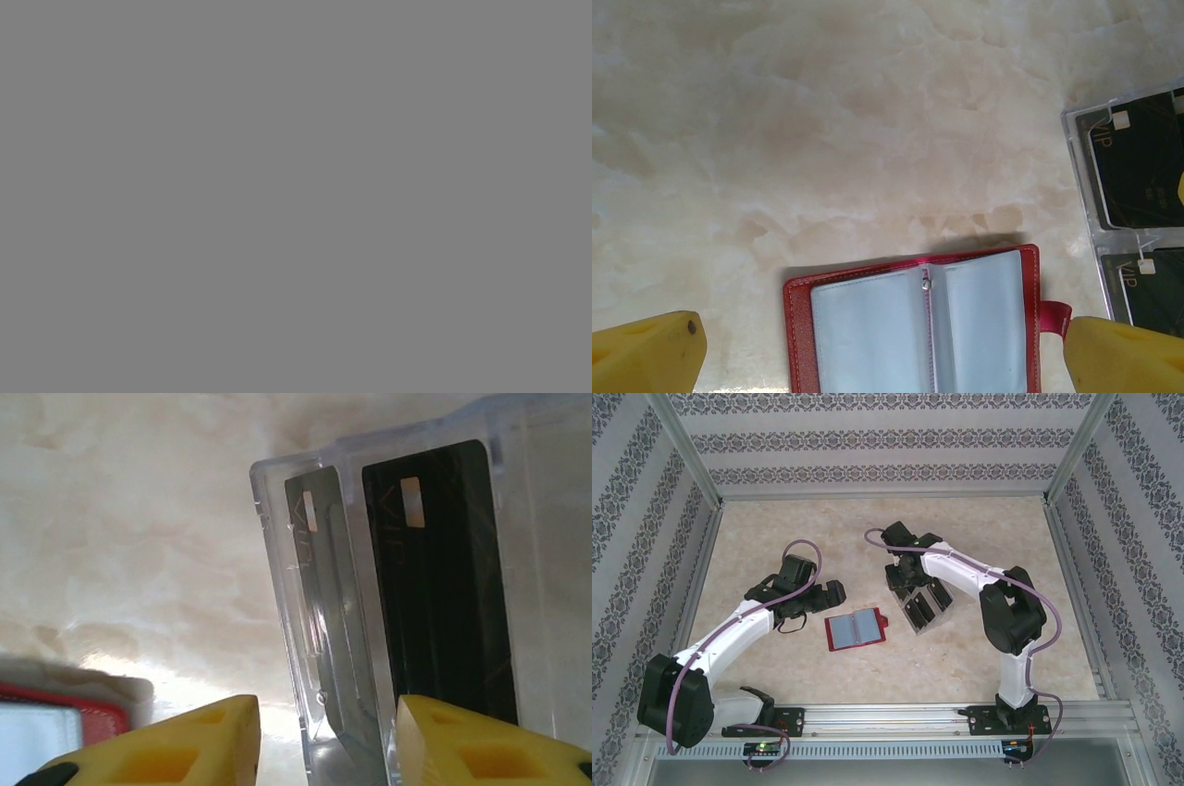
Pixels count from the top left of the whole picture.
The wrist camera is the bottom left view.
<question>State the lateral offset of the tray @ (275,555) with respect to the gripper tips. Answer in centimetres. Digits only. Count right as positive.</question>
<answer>-1.7</answer>
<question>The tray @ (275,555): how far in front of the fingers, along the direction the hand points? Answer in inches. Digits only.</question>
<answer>2.6</answer>
